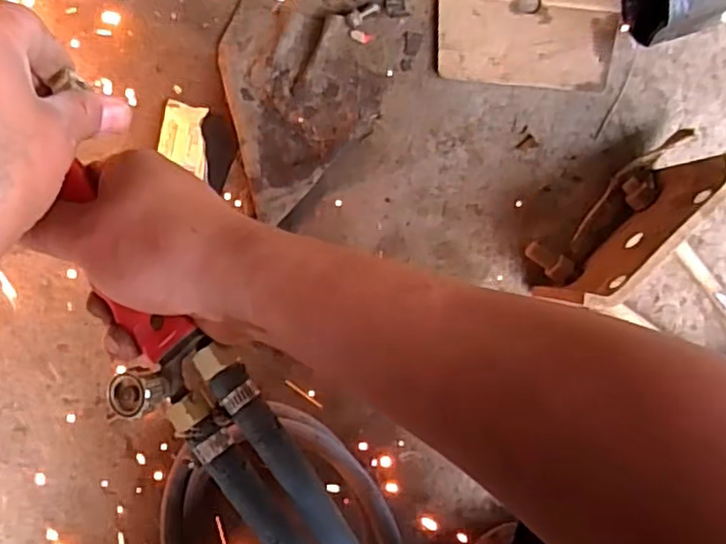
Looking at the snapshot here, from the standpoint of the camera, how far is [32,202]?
258 mm

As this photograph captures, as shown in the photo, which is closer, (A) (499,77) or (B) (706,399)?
(B) (706,399)

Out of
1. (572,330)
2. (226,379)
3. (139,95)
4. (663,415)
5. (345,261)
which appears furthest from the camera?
(139,95)

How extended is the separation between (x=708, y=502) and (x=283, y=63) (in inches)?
19.93

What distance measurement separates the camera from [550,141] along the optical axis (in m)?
0.618

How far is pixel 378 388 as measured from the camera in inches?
10.15

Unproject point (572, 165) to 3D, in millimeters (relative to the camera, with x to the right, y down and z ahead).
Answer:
(187, -97, 620)

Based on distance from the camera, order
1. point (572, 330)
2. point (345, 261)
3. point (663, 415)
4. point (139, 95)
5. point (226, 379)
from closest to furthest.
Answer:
point (663, 415)
point (572, 330)
point (345, 261)
point (226, 379)
point (139, 95)

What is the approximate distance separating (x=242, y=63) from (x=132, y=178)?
0.337 metres

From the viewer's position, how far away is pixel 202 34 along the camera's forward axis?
596mm

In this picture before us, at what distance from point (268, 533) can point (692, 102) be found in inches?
21.23

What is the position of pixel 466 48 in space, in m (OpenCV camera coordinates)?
(0.091, -0.200, 0.608)

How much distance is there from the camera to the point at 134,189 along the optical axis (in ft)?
0.944

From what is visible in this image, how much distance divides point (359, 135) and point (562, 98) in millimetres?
187

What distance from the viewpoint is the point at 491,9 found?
609mm

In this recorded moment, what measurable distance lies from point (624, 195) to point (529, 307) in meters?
0.408

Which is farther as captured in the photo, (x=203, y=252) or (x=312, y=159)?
(x=312, y=159)

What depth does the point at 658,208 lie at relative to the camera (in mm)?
577

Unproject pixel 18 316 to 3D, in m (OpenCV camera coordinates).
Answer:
(-0.316, 0.041, 0.589)

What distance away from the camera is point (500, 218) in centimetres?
61.7

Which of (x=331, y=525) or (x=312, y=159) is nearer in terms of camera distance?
(x=331, y=525)

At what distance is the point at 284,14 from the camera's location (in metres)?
0.594

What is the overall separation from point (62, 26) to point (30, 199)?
405mm
